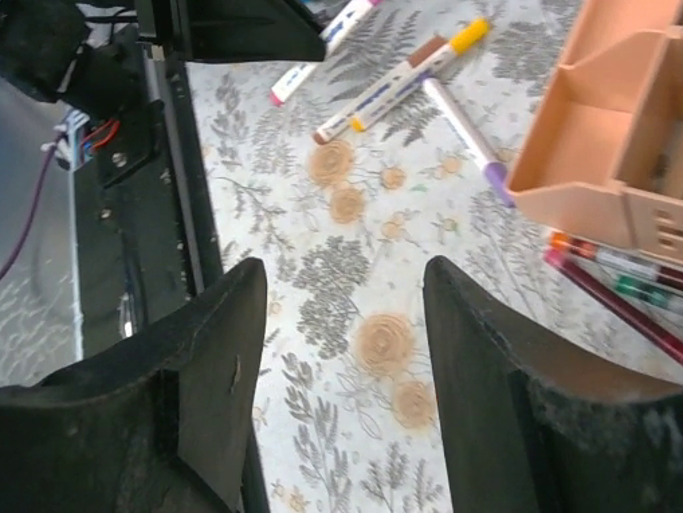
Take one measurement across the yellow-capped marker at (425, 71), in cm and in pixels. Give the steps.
Actual size ≈ 12.3 cm
Edges: (353, 128), (488, 22)
Size in pixels = √((488 − 353)² + (128 − 22)²) = 172 px
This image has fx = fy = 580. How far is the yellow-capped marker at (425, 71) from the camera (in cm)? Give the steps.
Depth = focal length × actual size ÷ size in pixels = 580 × 12.3 ÷ 172 = 41.5 cm
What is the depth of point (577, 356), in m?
0.082
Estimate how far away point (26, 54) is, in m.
0.485
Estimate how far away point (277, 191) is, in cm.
46.3
